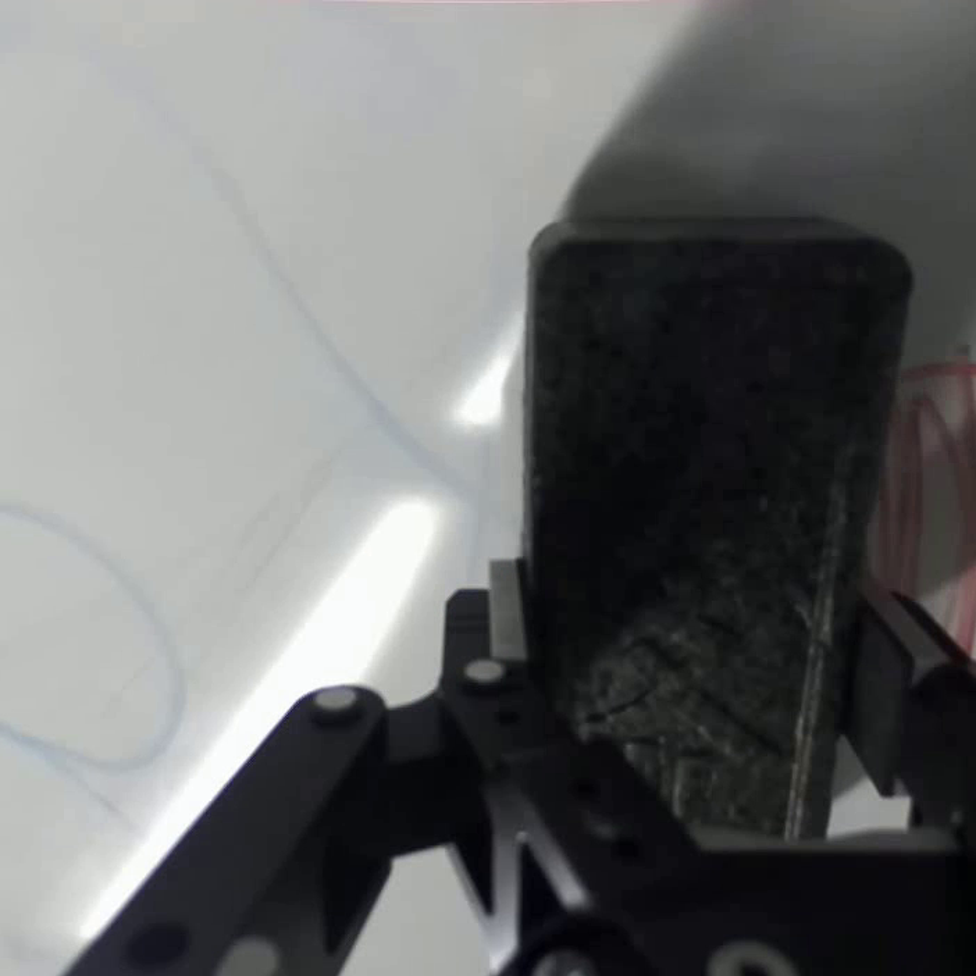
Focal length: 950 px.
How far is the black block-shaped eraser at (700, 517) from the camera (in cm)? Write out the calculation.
True size ~ 5.0 cm
Opposite edges: (524, 496), (865, 537)
Size in pixels = sqrt((865 - 524)**2 + (537 - 496)**2) = 343 px
Distance = focal length * true size / size in pixels = 950 * 5.0 / 343 = 13.8 cm
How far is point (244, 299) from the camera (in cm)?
17.2
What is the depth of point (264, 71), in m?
0.157
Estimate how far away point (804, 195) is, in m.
0.151
